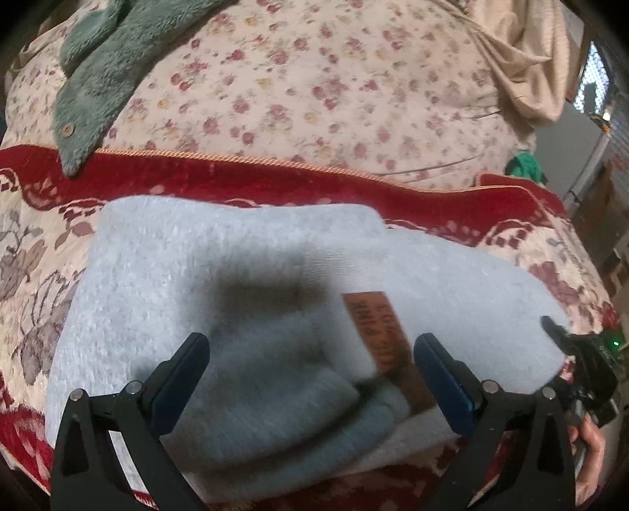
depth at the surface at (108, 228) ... 5.0 inches
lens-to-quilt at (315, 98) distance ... 13.5 inches
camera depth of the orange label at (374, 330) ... 5.5 inches
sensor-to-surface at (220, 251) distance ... 5.4 inches
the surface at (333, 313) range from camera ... 5.6 inches
